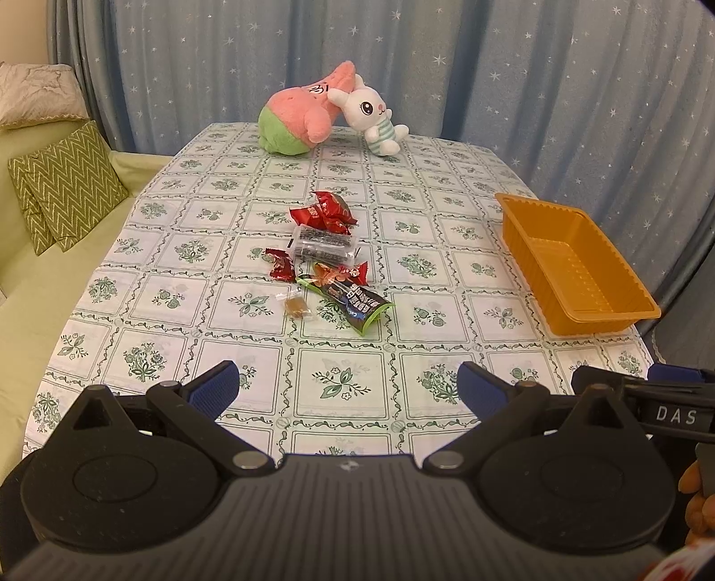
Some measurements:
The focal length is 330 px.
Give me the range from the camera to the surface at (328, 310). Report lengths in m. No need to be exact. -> 0.38m
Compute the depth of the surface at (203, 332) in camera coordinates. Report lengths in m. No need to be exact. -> 0.33m
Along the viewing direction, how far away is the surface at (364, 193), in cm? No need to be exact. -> 57cm
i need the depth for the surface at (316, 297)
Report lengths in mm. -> 392mm
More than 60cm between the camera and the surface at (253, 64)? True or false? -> true
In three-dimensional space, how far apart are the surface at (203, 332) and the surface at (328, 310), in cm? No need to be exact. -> 14cm
